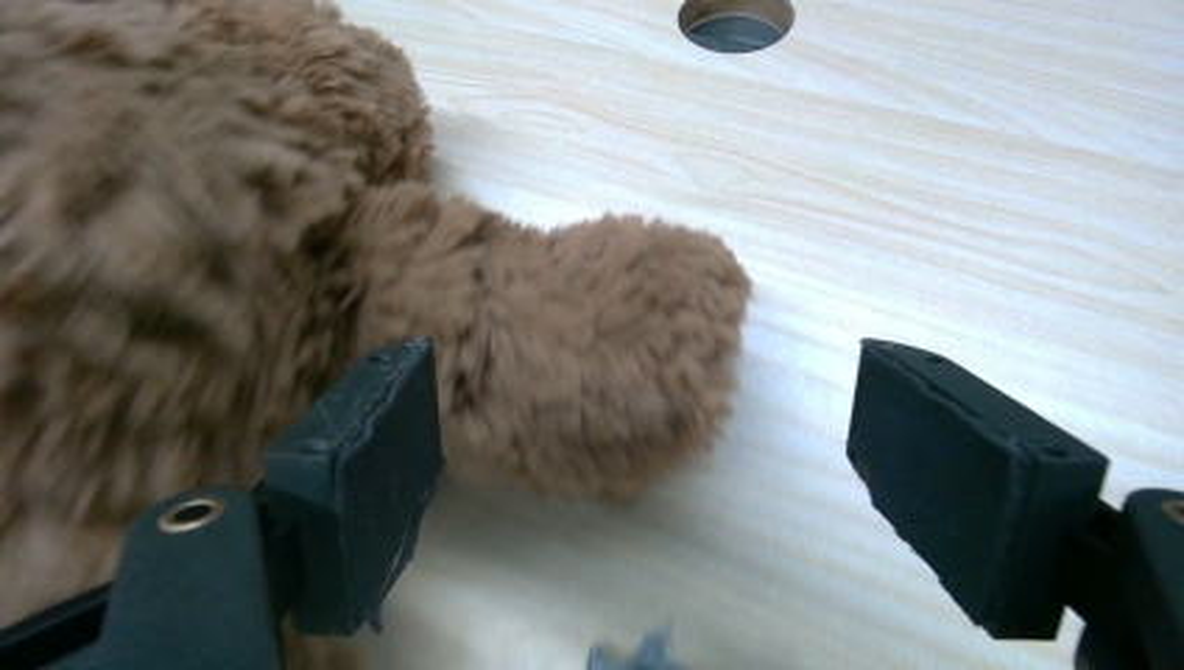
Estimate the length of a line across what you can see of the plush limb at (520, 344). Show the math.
True size ≈ 9.9 cm
Edge pixels: (360, 319), (730, 377)
Size in pixels = √((730 − 360)² + (377 − 319)²) = 375 px
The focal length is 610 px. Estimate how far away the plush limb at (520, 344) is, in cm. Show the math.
Depth = focal length × true size ÷ size in pixels = 610 × 9.9 ÷ 375 = 16.1 cm
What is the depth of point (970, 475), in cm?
7.3
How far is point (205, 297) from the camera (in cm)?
13.6
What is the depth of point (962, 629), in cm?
14.9
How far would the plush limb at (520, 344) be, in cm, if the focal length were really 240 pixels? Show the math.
Depth = focal length × true size ÷ size in pixels = 240 × 9.9 ÷ 375 = 6.3 cm
